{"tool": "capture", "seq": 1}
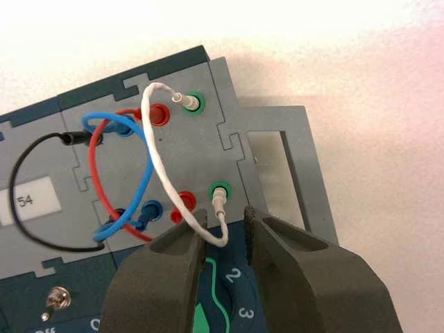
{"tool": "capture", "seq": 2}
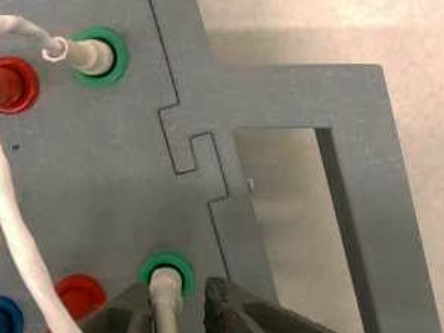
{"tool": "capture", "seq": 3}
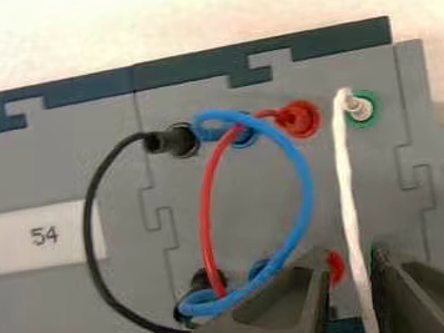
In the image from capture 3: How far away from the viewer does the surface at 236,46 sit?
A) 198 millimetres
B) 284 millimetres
A
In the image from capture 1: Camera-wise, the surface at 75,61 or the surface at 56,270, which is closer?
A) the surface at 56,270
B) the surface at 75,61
A
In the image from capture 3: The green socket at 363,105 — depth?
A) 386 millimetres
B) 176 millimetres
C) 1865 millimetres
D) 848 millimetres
B
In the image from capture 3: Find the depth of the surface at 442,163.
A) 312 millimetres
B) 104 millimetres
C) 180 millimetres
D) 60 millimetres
C
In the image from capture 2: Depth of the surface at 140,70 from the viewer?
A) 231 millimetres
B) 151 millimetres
B
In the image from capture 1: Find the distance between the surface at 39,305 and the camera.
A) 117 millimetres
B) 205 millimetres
B
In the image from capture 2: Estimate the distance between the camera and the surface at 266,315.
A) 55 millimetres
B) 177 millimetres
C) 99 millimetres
C
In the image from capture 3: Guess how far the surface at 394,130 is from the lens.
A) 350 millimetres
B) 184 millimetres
B
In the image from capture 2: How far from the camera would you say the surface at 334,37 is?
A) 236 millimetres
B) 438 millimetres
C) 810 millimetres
A
